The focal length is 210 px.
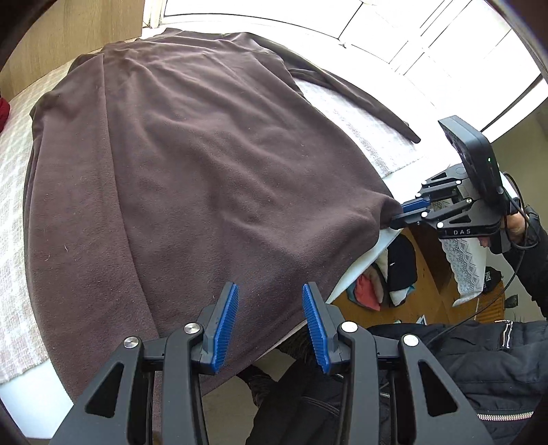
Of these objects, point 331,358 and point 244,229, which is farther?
point 244,229

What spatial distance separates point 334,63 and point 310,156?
448mm

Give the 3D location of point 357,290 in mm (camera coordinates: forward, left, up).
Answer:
(667, -296, -205)

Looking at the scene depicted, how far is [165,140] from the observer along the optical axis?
178 millimetres

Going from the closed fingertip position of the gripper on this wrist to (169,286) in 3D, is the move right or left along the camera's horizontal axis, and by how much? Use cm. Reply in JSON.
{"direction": "left", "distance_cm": 7.5}

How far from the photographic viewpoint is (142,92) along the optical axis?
0.193m

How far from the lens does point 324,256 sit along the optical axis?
177 millimetres

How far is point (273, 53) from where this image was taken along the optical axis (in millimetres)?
316

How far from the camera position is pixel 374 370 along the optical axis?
0.169 feet

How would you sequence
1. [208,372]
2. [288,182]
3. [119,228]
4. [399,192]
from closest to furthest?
1. [208,372]
2. [119,228]
3. [288,182]
4. [399,192]

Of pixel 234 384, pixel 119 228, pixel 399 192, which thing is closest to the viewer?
pixel 119 228

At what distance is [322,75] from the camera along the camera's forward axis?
0.325 meters

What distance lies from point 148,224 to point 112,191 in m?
0.051

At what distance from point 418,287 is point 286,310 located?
3.155 ft

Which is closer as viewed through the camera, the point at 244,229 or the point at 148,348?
the point at 148,348

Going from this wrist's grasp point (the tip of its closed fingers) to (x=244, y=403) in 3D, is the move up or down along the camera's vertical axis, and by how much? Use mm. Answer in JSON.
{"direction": "down", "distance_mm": 662}

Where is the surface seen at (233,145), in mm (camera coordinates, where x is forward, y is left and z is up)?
(195, 38, 85)

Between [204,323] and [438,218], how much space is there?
25.3 cm

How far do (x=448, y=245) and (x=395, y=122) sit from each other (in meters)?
0.744

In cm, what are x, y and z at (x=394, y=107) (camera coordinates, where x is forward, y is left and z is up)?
(45.5, -35.7, 35.9)

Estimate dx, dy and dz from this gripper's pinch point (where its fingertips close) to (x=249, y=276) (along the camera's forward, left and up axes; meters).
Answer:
(0.027, 0.017, 0.001)

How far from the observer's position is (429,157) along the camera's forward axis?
407mm

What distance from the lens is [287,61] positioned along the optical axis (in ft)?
1.053

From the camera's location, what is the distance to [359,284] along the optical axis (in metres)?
0.677

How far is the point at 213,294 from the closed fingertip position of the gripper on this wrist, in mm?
49

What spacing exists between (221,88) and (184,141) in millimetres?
114
